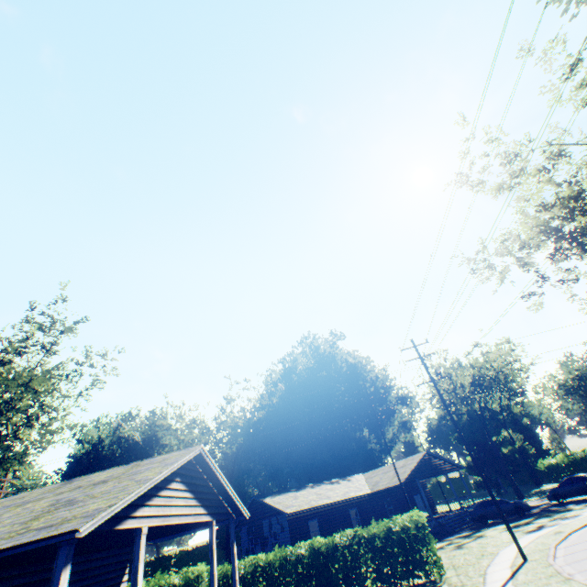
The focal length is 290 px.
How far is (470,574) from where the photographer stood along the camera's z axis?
1376cm

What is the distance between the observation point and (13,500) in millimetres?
9836

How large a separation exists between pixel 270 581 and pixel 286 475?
33.6 metres

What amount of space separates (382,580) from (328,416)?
3435cm

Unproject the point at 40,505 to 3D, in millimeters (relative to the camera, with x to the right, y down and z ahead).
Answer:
(-6723, 5649, 7809)

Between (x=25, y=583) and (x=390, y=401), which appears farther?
(x=390, y=401)

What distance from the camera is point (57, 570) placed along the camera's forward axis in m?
5.34

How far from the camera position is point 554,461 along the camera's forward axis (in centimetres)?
4538

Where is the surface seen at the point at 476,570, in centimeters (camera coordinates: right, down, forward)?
(877, 1329, 1406)

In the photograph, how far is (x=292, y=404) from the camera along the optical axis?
54.7 m

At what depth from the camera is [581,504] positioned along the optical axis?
23.4 metres

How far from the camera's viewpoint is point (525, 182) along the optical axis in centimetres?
1666

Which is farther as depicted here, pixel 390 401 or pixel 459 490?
pixel 459 490

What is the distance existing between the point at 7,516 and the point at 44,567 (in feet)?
13.7

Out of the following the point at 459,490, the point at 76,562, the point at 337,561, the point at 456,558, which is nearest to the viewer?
the point at 76,562

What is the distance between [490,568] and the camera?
13953 mm

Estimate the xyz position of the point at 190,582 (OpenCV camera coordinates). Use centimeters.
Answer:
(-542, 1520, 1541)

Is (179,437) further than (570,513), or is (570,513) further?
(179,437)

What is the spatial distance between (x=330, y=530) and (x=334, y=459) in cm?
1636

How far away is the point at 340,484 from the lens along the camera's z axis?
108ft

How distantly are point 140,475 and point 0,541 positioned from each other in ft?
9.87

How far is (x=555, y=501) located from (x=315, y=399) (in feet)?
93.9

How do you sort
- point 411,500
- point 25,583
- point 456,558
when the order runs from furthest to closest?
point 411,500
point 456,558
point 25,583
